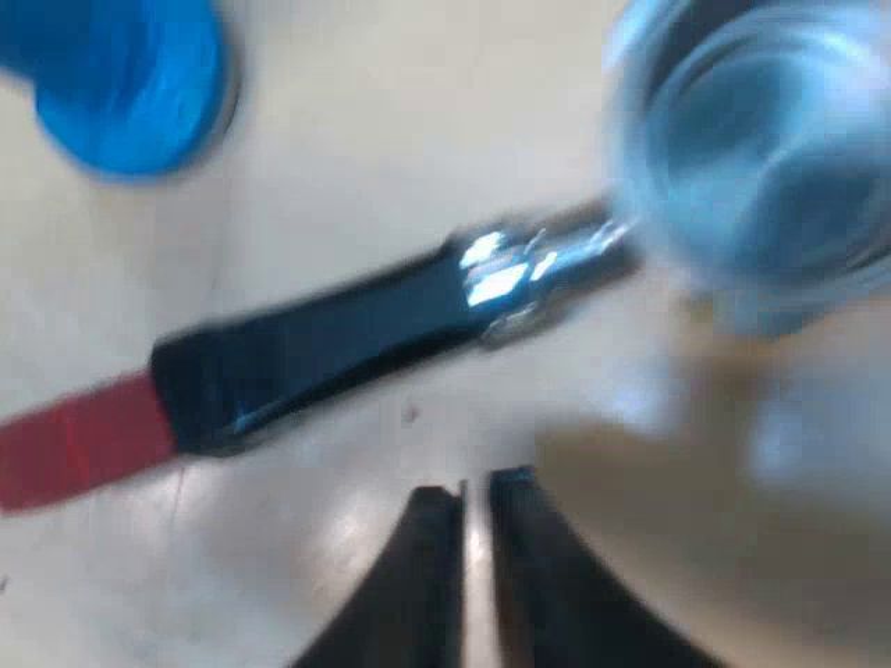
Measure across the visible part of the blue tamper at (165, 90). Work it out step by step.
Real span: about 4.5 cm
Edge pixels: (34, 90), (238, 90)
Span in the image = 238 - 34 = 204 px
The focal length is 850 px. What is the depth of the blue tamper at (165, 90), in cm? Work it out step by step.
Depth = focal length * real span / span in the image = 850 * 4.5 / 204 = 18.8 cm
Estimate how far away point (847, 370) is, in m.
0.171
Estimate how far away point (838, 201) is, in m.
0.148
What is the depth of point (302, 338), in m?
0.174
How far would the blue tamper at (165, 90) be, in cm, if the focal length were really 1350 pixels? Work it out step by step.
Depth = focal length * real span / span in the image = 1350 * 4.5 / 204 = 29.8 cm
